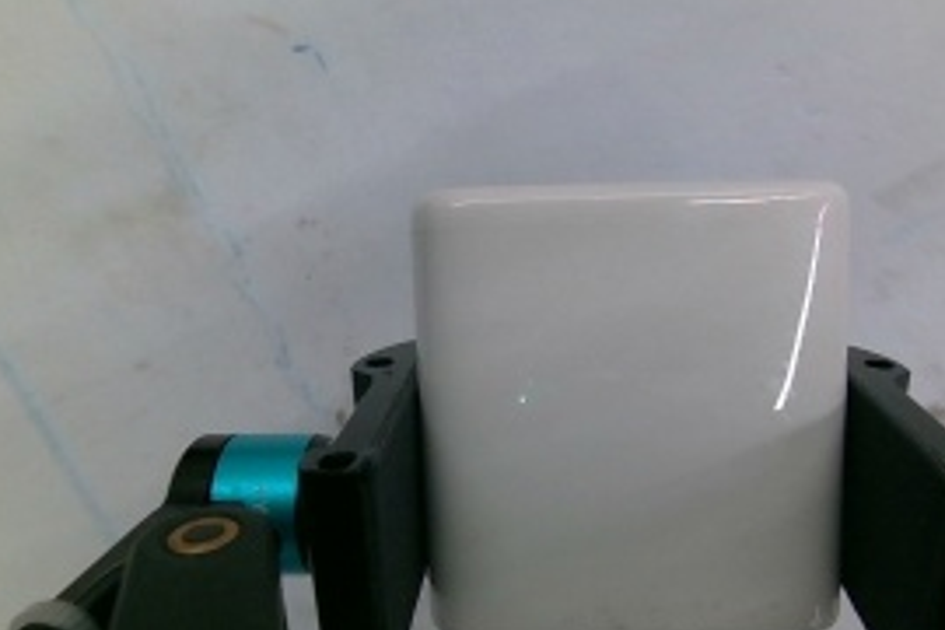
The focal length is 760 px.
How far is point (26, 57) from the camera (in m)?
0.15
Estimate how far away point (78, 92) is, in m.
0.15
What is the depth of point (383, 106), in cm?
15.5
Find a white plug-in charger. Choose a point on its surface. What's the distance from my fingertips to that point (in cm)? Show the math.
Where the fingertips would meet: pixel (618, 442), depth ≈ 11.4 cm
White plug-in charger: pixel (631, 309), depth ≈ 8.6 cm
Forward = object depth - fingertip depth = 8.6 - 11.4 = -2.8 cm
Right of the fingertips ≈ -0.1 cm
Down from the fingertips ≈ -1.7 cm
Straight-line distance = sqrt(forward^2 + right^2 + down^2) = sqrt((-2.8)^2 + (-0.1)^2 + (-1.7)^2) = 3.3 cm
